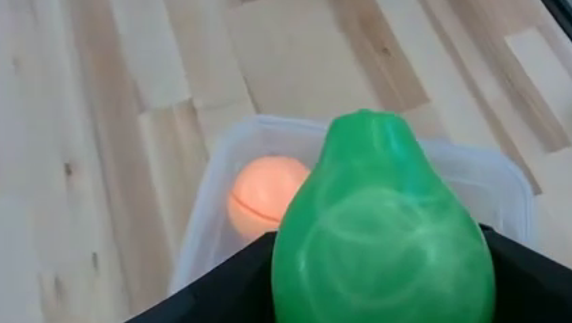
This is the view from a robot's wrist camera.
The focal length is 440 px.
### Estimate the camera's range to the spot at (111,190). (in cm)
33.4 cm

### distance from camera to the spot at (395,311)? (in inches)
2.6 in

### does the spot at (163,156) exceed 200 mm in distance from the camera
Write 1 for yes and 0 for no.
1

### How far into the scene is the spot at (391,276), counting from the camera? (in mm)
68 mm

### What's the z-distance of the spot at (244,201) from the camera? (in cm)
23.7 cm

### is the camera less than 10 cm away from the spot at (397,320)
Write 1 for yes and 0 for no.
1

